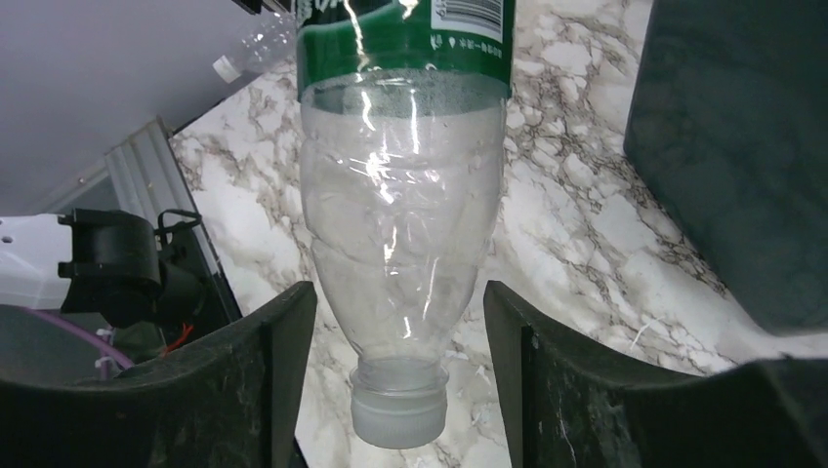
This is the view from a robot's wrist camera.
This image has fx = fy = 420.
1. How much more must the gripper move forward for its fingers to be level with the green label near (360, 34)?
2.8 cm
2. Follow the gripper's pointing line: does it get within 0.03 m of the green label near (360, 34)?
no
